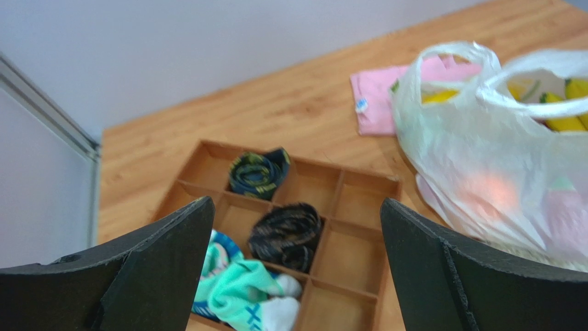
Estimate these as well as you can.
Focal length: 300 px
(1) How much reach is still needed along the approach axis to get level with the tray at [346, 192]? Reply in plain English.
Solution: The axial distance from the jaws to the tray at [346, 192] is 19.7 cm.
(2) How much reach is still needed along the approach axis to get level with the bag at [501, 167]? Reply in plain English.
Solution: The axial distance from the jaws to the bag at [501, 167] is 15.5 cm.
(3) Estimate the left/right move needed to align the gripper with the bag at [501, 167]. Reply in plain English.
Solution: Seen from the wrist camera, the bag at [501, 167] is offset from the fingertips by 24.9 cm to the right.
